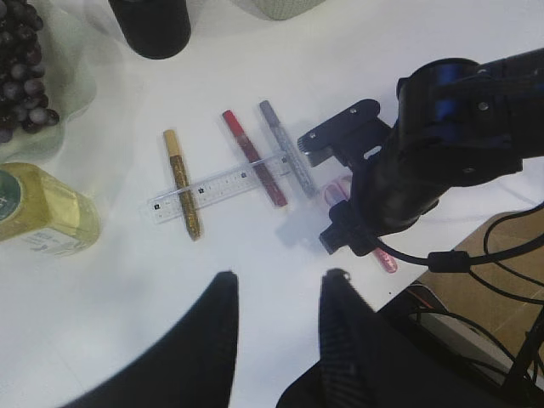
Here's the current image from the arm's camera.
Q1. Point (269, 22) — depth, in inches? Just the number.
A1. 20.9

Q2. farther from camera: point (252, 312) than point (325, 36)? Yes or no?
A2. No.

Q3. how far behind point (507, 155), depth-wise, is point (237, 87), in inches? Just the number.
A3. 11.2

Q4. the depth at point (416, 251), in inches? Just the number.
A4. 18.7

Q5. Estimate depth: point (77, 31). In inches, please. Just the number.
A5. 18.0

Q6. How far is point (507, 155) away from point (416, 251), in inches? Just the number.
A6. 10.7

